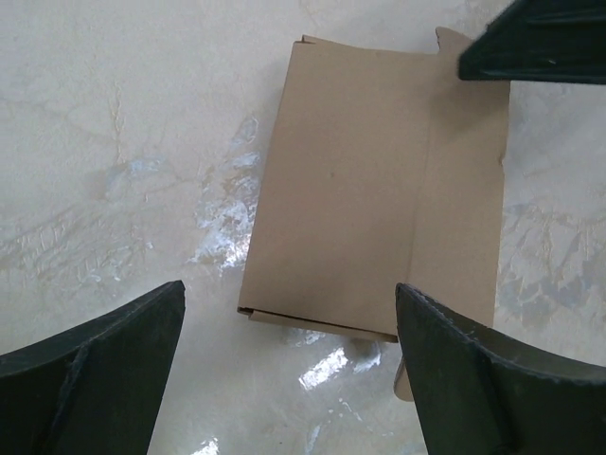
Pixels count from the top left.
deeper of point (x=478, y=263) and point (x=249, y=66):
point (x=249, y=66)
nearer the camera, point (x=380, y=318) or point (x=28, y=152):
point (x=380, y=318)
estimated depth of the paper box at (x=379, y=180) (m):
0.215
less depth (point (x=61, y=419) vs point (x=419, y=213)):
point (x=61, y=419)
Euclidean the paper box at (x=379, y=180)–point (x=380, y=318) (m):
0.078
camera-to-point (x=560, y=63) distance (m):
0.160
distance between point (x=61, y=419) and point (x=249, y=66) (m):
0.269
